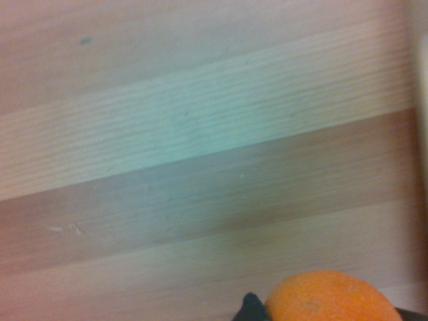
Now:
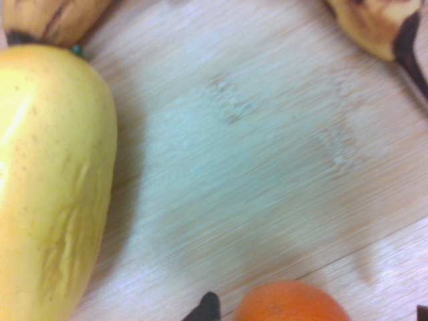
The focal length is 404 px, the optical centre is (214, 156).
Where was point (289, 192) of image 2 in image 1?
out of view
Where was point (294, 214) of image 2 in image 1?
out of view
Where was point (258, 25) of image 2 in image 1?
out of view
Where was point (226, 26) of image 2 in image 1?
out of view
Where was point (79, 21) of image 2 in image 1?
out of view
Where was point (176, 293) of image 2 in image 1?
out of view
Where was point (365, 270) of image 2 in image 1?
out of view
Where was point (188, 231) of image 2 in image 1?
out of view
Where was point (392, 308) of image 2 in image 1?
out of view
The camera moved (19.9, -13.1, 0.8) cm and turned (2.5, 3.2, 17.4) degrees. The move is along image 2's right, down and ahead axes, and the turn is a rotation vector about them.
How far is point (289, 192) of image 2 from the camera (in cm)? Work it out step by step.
Same point in image 1: out of view, so can't triangulate
Depth ≈ 17.7 cm
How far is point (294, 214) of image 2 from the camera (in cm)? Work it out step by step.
Same point in image 1: out of view, so can't triangulate
Depth ≈ 17.7 cm
